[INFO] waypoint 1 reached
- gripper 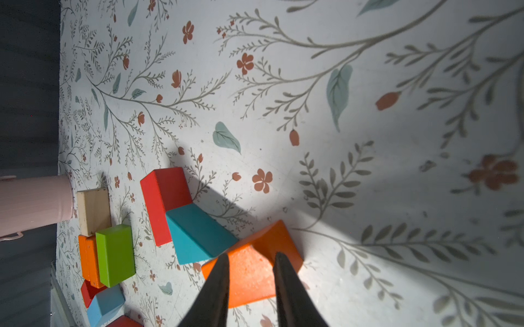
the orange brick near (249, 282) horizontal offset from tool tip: 0.3 cm to the left
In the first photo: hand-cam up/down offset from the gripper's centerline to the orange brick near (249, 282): 1.8 cm down
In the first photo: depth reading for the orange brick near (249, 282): 10.6 cm
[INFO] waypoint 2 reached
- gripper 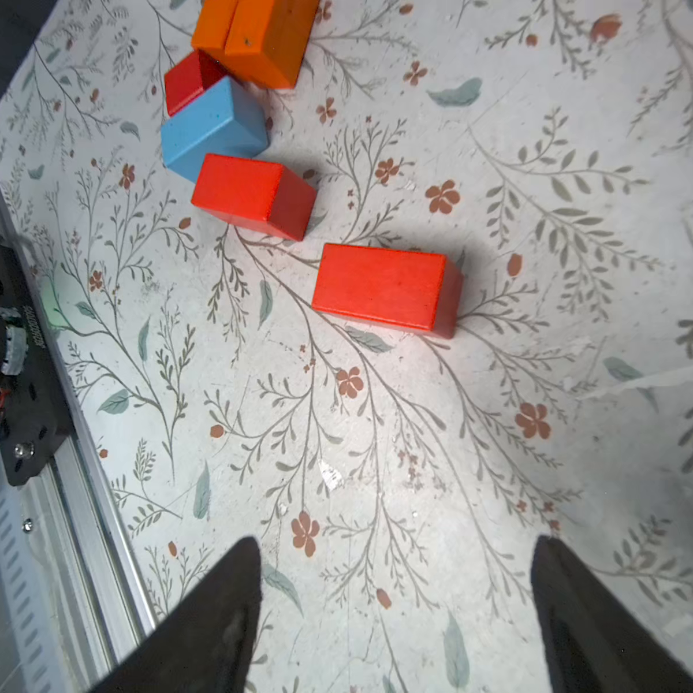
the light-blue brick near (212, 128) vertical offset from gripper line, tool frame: 8.9 cm up
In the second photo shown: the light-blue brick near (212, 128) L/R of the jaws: left
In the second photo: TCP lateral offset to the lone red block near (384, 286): 0.8 cm to the left
